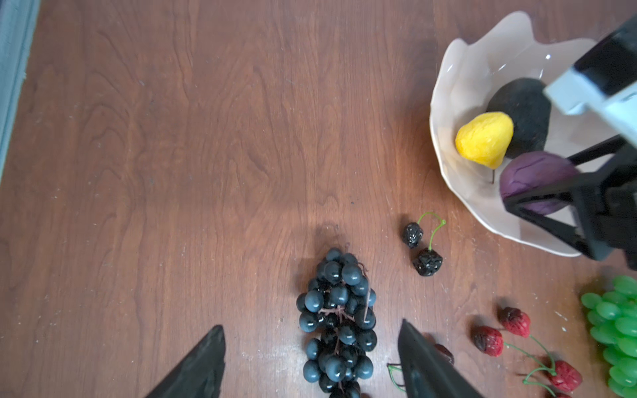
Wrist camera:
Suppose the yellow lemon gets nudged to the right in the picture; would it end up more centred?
no
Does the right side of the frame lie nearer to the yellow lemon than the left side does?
yes
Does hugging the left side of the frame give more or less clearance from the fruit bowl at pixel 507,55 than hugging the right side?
more
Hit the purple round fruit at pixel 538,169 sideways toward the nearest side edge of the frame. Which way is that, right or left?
right
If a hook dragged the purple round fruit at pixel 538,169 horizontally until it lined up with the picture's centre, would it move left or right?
left
